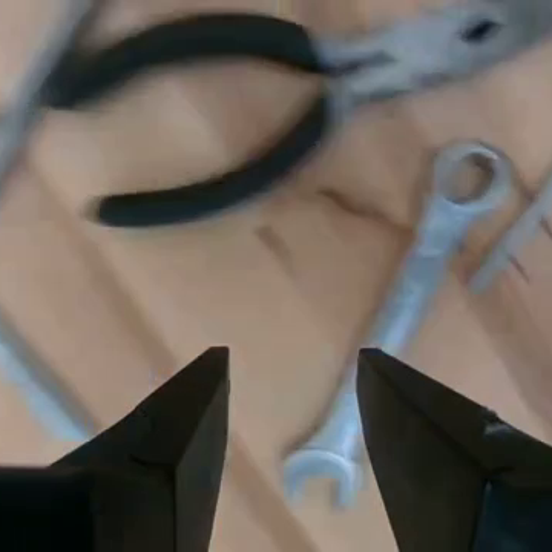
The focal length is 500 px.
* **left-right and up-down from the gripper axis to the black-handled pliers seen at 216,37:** 1 inch to the left; 3 inches up
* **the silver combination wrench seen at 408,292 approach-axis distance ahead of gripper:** 2 inches
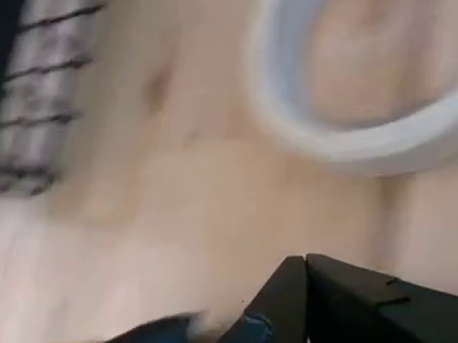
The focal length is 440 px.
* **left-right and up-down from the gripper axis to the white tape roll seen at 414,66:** 1 inch to the right; 2 inches up
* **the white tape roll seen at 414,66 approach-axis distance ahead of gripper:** 2 inches
